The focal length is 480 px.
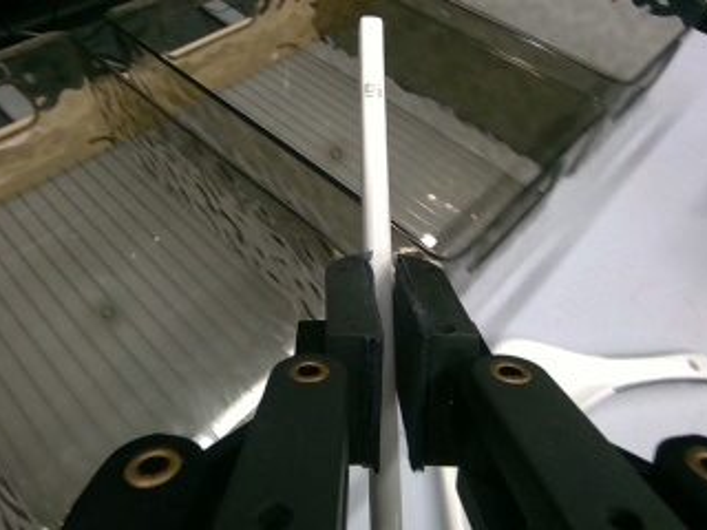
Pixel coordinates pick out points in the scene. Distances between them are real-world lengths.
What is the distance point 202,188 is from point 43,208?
0.111 metres

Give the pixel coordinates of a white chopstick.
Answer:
[372,133]

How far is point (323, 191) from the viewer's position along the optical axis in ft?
0.744

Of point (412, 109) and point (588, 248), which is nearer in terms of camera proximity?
point (588, 248)

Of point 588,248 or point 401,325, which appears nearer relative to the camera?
point 401,325

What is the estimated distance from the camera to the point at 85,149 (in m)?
0.313

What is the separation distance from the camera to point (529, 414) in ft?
0.207

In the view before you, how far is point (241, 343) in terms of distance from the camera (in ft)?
0.813

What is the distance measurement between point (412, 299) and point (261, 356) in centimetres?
17.1

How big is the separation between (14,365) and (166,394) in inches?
3.12

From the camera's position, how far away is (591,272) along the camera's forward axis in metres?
0.297

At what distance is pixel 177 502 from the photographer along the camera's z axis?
52 mm

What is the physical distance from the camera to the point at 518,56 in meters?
0.293

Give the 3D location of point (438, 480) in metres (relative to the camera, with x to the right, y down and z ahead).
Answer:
(0.039, 0.099, 0.222)

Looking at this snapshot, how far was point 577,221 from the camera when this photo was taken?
32.0cm

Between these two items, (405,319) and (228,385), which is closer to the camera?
(405,319)

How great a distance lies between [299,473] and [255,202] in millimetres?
184

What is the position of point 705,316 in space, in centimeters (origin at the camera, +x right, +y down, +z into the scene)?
(20.7, 3.1, 28.7)
